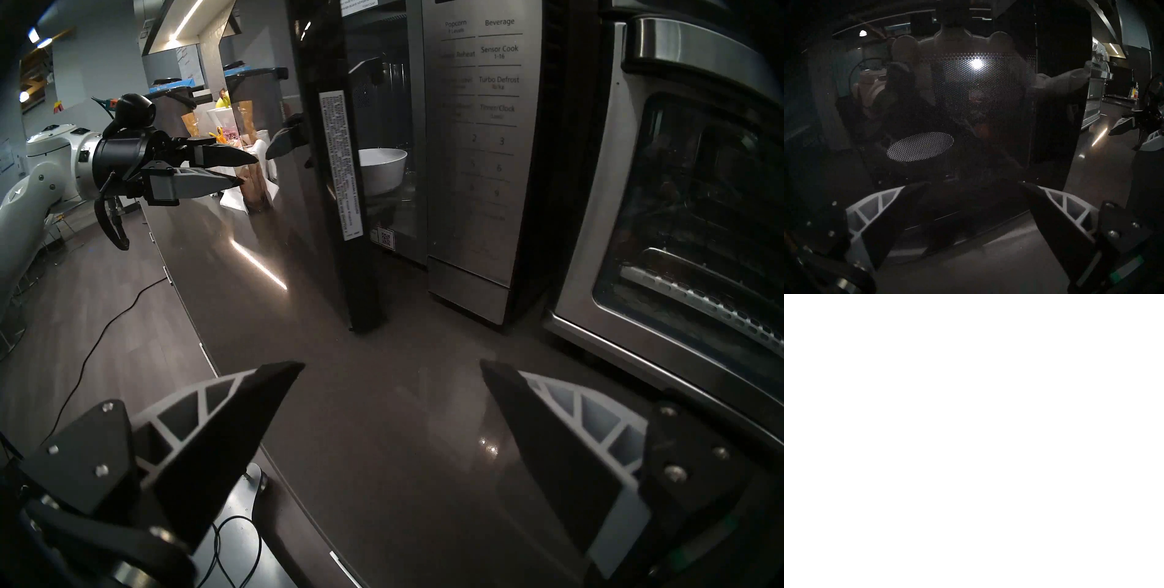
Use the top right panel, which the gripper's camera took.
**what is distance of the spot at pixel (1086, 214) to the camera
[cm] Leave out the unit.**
5.7

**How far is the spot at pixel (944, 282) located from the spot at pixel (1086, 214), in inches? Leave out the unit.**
7.3

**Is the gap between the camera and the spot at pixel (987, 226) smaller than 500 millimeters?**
yes

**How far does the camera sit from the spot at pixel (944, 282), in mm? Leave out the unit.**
149

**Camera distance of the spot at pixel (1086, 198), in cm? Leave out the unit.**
24.8

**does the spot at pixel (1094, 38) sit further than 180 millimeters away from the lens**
yes

